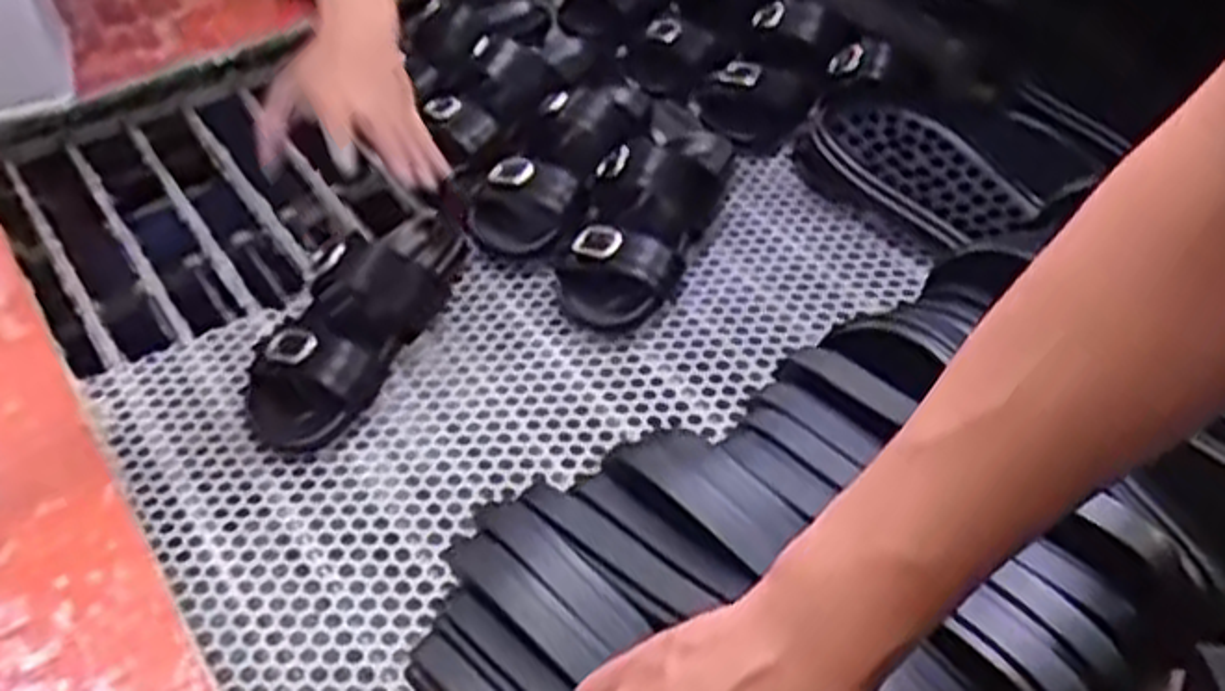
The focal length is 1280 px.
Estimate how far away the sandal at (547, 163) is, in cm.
110.3
